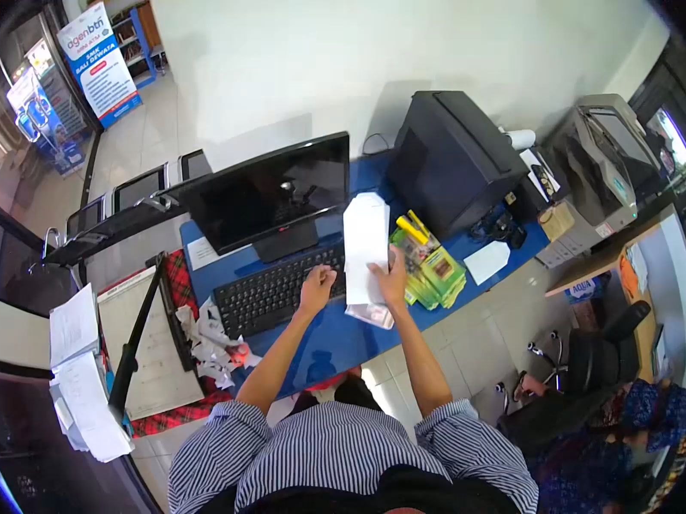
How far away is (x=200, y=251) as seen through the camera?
692mm

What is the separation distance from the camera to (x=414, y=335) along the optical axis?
457 mm

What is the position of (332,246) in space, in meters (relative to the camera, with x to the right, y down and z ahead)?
(-0.031, -0.030, 0.736)

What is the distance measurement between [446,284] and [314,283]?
1.162 ft

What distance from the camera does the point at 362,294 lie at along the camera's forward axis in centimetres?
59.2

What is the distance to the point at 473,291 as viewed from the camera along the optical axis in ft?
2.515

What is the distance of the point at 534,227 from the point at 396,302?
78.2cm

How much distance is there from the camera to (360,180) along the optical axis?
3.109 ft

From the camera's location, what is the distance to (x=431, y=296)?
0.664m

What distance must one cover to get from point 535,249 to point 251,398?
1074 millimetres

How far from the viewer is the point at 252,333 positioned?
0.629m

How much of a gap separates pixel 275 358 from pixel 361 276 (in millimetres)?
271

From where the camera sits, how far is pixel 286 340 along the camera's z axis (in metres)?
0.451

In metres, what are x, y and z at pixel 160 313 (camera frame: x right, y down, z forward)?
(-0.508, 0.156, 0.594)

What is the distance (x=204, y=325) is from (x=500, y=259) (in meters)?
0.954

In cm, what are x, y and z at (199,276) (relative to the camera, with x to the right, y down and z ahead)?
(-41.5, 5.4, 68.1)

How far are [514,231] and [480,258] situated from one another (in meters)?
0.211

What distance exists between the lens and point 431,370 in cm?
41.9
